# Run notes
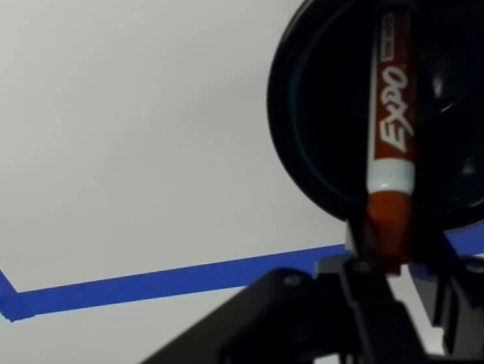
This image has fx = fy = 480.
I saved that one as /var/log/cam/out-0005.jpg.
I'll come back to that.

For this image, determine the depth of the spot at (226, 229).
Estimated at 31.4 cm.
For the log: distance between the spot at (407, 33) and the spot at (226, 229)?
It comes to 18.2 cm.
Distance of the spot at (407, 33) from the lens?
Somewhere near 16.8 cm.
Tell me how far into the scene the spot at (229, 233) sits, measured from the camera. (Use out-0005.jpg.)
Maybe 31.5 cm.
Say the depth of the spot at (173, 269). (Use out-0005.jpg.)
That's 34.1 cm.
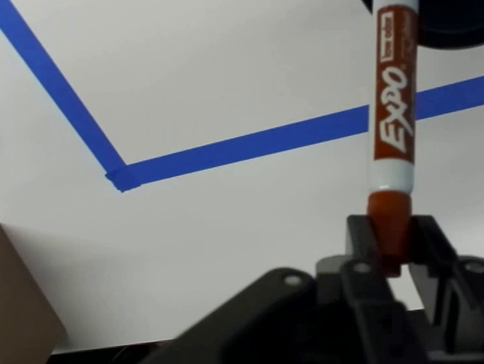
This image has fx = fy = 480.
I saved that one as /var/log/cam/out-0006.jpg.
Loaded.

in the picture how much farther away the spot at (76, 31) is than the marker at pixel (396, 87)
About 20.4 cm.
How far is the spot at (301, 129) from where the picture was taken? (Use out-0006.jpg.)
The camera is 39.1 cm from the spot at (301, 129).
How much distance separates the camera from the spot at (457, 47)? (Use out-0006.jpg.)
The camera is 22.1 cm from the spot at (457, 47).
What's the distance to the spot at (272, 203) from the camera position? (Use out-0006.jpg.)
About 44.9 cm.
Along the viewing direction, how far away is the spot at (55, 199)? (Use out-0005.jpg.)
Estimated at 32.6 cm.
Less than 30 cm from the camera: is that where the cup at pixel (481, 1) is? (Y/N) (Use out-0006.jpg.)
Y
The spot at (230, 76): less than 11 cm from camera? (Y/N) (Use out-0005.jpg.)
N
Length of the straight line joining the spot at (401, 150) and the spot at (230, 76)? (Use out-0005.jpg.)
12.6 cm or so.
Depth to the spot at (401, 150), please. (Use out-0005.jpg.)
That's 15.8 cm.
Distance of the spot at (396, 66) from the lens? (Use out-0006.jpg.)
Around 17.7 cm.
